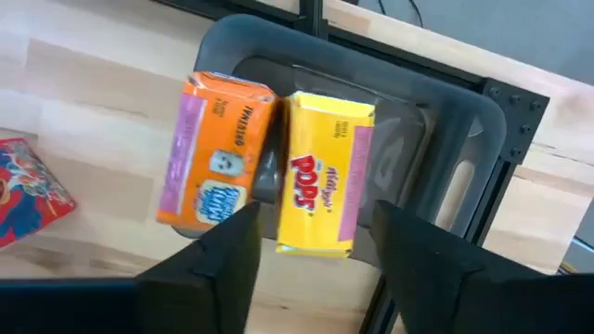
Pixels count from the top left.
Q1. I want to know how far the spot at column 270, row 304 is from the camera. (Unit: millimeters) Just the number.
A1. 301

Q2. Between the orange carton seen at column 212, row 150 and the grey bin seen at column 455, row 122, what's the distance in millimeters? Just the number.
A2. 215

Q3. The spot at column 71, row 232 or the orange carton seen at column 212, row 150: which one is nearer the camera?
A3. orange carton seen at column 212, row 150

